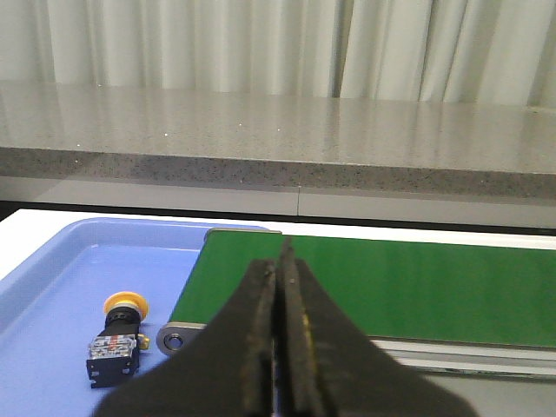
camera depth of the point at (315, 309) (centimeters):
8.7
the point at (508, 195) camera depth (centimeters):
60.3
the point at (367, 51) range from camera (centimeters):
115.6
